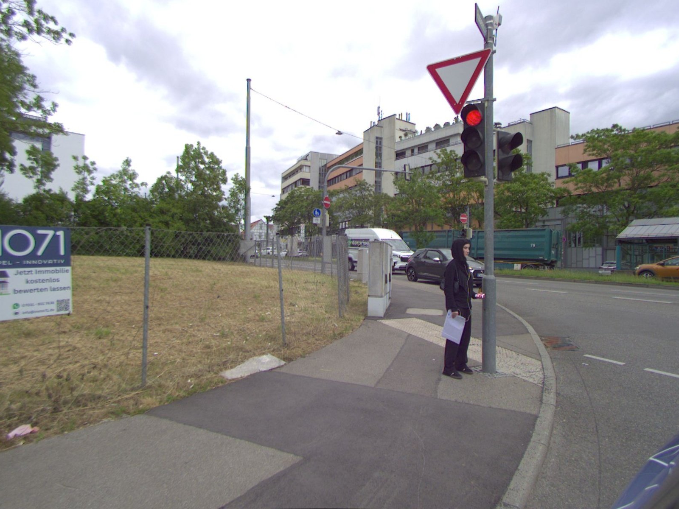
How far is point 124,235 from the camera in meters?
22.0

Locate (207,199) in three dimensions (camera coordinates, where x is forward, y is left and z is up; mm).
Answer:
(24201, 7730, 3098)

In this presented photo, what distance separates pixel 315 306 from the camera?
8492 millimetres

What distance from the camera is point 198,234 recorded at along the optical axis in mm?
23516

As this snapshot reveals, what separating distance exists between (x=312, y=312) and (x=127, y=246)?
59.1ft

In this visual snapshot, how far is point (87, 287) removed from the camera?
25.0 feet

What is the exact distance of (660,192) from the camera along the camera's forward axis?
36025mm

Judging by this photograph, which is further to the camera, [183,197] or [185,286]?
[183,197]

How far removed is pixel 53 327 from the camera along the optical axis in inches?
204

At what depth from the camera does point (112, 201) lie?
2184 cm

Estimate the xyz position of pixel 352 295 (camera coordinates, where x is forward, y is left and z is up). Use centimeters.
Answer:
(1104, -32, -102)

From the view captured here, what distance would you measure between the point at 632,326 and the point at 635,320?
0.61 m

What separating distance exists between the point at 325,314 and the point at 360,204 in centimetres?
6035

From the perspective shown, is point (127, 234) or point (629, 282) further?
point (127, 234)

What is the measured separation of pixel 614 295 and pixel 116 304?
525 inches

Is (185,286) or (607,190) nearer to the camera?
(185,286)

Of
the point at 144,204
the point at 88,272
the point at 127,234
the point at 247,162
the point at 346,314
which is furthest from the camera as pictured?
the point at 247,162

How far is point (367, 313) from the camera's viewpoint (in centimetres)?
833

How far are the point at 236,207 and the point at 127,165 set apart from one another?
6.49 metres

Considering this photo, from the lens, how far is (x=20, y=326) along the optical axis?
5063 mm

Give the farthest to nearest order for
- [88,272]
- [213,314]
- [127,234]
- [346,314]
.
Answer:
[127,234]
[88,272]
[346,314]
[213,314]

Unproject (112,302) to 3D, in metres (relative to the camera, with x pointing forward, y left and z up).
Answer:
(6.83, 3.75, -0.76)

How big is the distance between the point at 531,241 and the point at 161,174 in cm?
2716
